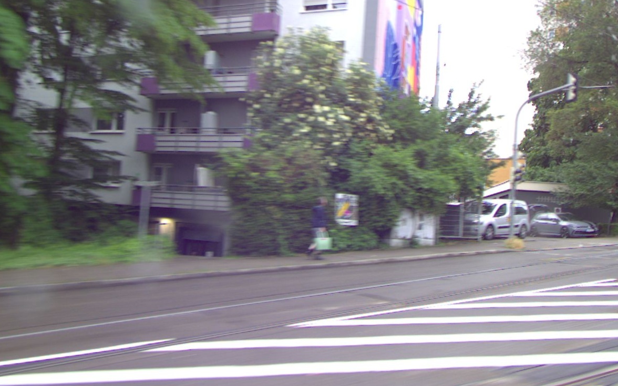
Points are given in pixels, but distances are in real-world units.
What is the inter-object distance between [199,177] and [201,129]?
2188mm

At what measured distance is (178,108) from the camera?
2628 centimetres

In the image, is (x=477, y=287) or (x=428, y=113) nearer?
(x=477, y=287)

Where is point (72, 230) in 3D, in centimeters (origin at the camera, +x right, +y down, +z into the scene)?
(-884, 134, 1910)

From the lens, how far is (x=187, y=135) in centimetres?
2478

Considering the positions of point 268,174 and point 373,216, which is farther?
point 373,216

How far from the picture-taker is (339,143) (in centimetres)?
1861

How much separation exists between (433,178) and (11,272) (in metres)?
13.8

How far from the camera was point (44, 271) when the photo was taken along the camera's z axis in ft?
34.7

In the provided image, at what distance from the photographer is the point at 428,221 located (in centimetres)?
1993

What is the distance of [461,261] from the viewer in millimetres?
13889

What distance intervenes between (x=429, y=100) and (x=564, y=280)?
15435 millimetres

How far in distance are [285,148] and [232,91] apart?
10.4 metres

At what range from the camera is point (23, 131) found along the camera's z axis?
14.7 m

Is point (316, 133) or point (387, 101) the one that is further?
point (387, 101)

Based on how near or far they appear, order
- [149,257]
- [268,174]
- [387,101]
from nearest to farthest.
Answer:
[149,257] → [268,174] → [387,101]

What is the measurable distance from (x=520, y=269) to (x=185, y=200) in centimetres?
1670

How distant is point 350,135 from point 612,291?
11.0 meters

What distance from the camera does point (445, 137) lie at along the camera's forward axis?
20.3 m

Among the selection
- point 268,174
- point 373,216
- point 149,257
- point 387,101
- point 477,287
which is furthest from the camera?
point 387,101

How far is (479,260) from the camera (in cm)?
1397

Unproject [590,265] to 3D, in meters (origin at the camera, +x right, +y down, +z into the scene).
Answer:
(7.02, 1.74, 13.08)

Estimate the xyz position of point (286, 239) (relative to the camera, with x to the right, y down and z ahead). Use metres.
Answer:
(-0.68, 1.36, 15.77)
